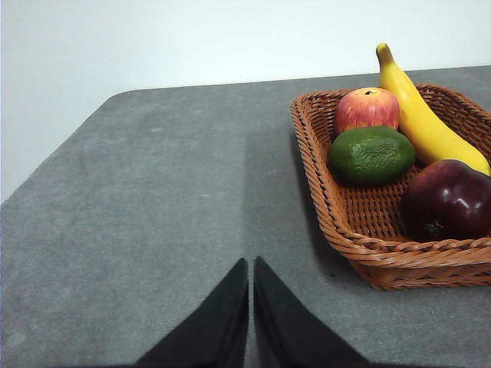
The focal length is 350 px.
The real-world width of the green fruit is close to 5.5 cm.
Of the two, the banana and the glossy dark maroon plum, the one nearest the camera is the glossy dark maroon plum.
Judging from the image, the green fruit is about 8.0 cm long.
